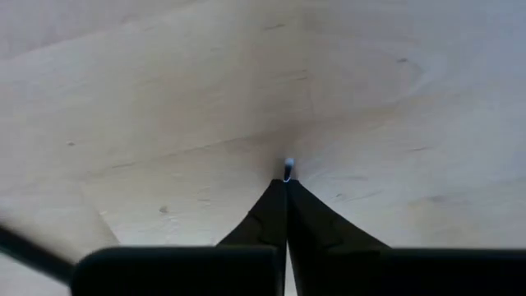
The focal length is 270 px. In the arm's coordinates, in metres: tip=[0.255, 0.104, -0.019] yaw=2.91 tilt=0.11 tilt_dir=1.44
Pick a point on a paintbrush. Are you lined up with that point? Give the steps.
Paintbrush: pixel (288, 171)
Where the gripper would land: (287, 191)
Gap right in the picture ≈ 0.000 m
Gap up in the picture ≈ 0.011 m
Picture right, in the arm's axes = (cos(yaw), sin(yaw)) = (cos(2.91), sin(2.91)) = (-0.973, 0.230)
Picture up, in the arm's axes = (-sin(yaw), cos(yaw)) = (-0.230, -0.973)
Move = gap right · picture right + gap up · picture up = 0.000 · (-0.973, 0.230) + 0.011 · (-0.230, -0.973) = (-0.003, -0.011) m
New position = tip + move = (0.255, 0.104) + (-0.003, -0.011) = (0.252, 0.093) m
Distance to move = √((-0.003)² + (-0.011)²) = 0.011 m
Lined up (within 0.02 m)? 0.011 < 0.02, so yes
